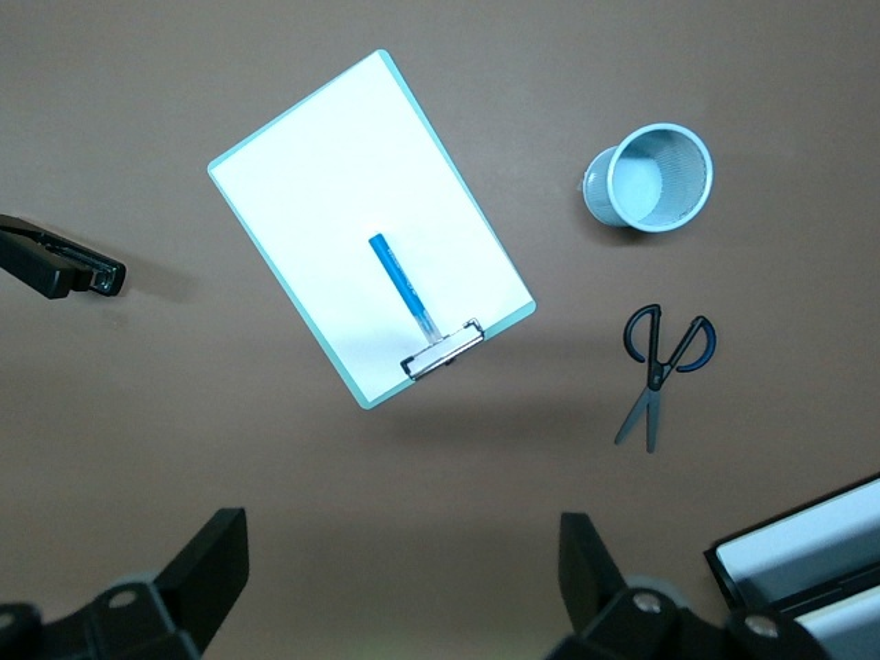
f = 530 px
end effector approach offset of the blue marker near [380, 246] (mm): 395
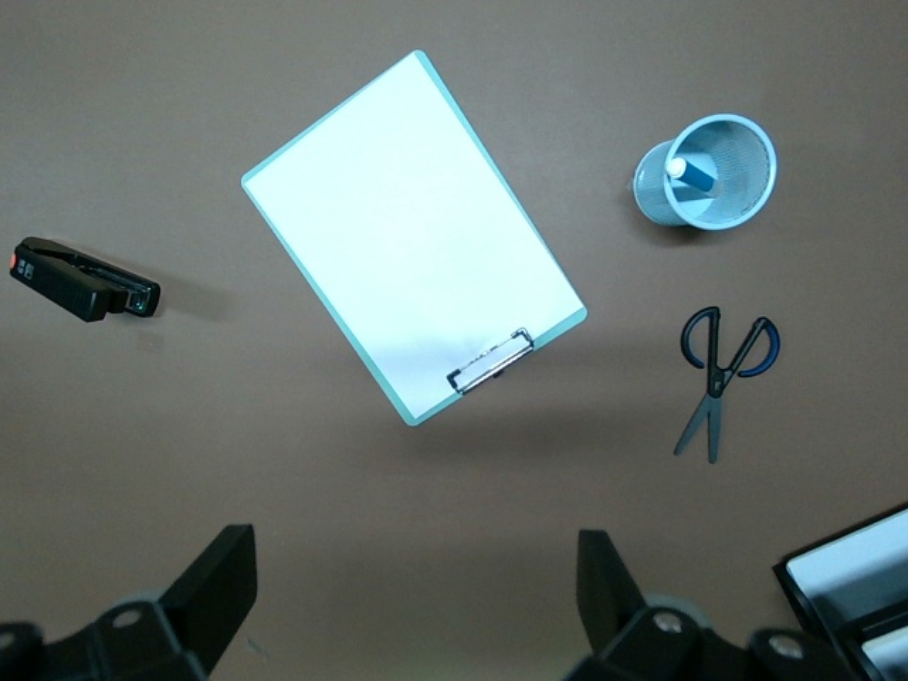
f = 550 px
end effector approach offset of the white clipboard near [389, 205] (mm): 404
